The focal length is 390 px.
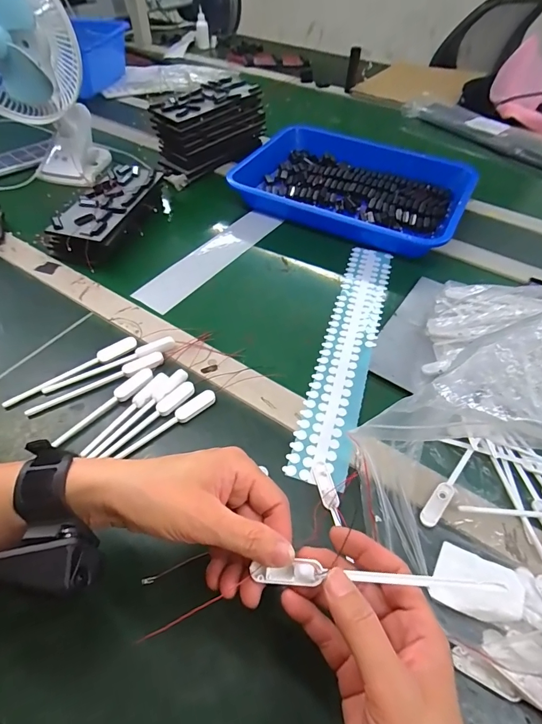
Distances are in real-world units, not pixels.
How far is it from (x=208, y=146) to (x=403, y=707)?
763 millimetres

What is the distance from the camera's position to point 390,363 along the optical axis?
45.0 centimetres

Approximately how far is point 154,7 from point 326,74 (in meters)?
0.651

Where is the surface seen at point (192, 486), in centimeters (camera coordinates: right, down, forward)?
(-4.9, 7.8, 24.4)

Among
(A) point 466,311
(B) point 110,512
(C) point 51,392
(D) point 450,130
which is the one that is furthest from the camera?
(D) point 450,130

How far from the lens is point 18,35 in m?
0.533

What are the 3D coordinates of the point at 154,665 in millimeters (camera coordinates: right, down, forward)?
(-84, 217, 279)

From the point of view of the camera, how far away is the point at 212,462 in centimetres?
25.9

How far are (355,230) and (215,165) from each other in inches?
12.81

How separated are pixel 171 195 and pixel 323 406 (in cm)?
48.0

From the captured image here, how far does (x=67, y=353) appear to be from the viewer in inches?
17.97

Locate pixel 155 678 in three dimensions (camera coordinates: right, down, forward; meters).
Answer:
(-0.081, 0.222, 0.274)

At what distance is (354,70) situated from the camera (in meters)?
1.012

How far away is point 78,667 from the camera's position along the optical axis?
27.8 centimetres

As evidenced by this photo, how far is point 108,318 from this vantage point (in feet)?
1.595

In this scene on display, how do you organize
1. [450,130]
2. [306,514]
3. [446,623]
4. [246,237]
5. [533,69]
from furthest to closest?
[533,69] > [450,130] > [246,237] > [306,514] > [446,623]

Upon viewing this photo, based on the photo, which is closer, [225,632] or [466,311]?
[225,632]

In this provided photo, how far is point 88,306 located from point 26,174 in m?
0.392

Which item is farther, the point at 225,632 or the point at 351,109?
the point at 351,109

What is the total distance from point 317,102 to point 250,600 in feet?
3.634

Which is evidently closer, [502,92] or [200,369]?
[200,369]

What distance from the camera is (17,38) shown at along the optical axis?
1.769 ft

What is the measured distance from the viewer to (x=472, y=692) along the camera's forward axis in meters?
0.266
